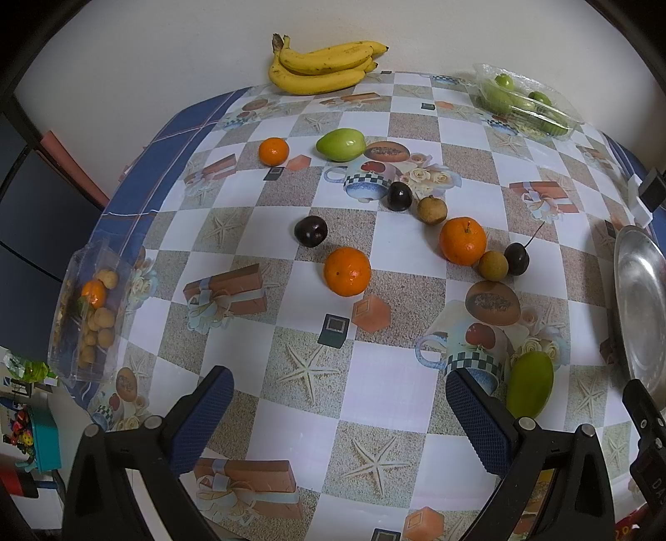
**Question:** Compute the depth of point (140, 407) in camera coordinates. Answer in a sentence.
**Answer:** I'd estimate 20.0cm.

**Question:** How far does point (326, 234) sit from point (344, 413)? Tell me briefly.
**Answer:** Around 15.2cm.

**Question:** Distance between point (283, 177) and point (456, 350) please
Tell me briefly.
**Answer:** 25.6cm

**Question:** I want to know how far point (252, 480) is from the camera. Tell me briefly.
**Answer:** Estimated at 16.1cm.

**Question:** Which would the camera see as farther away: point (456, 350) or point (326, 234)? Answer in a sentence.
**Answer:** It would be point (326, 234).

